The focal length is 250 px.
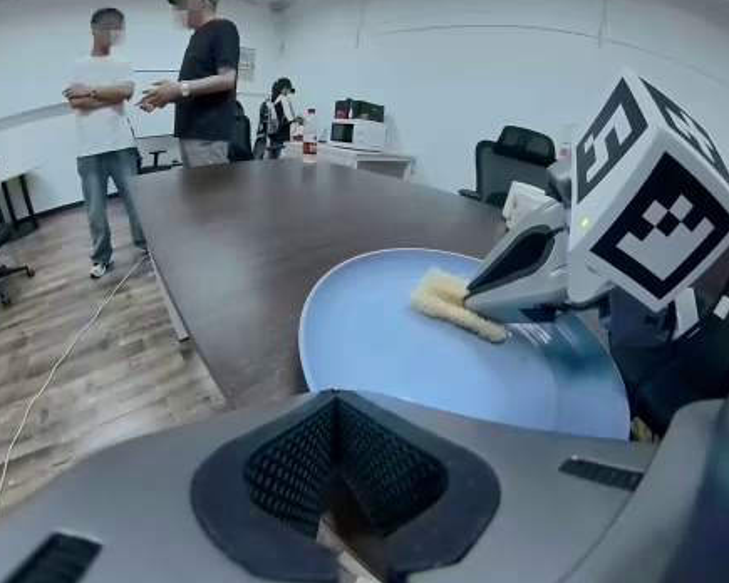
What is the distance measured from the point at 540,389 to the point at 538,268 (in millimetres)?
94

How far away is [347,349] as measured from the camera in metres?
0.182

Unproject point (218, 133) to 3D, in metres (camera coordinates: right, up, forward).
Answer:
(-0.751, 0.831, 1.044)

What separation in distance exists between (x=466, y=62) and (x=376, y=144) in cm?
141.2

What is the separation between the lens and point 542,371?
0.622ft

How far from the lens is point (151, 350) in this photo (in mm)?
983

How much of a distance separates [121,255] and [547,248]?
254.1cm

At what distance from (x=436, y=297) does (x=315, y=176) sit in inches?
25.52

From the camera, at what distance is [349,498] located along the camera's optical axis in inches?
4.70

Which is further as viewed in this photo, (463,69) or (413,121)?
(413,121)

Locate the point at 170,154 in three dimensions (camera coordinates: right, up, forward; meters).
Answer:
(-2.742, 1.938, 2.677)

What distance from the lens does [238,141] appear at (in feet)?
5.623

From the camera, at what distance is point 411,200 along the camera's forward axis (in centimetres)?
60.9

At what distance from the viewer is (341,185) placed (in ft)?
2.137

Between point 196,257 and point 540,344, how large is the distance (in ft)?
1.235

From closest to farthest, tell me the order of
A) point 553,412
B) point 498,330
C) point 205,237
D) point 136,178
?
point 553,412
point 498,330
point 205,237
point 136,178

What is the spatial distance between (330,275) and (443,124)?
9.864 feet

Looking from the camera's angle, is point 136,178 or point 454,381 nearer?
point 454,381

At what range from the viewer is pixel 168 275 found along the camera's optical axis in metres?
0.224

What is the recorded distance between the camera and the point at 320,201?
500 millimetres

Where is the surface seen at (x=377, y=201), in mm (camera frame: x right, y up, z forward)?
(33, 201, 549)

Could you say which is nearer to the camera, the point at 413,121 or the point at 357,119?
the point at 357,119

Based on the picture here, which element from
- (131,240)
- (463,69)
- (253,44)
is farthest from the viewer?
(253,44)
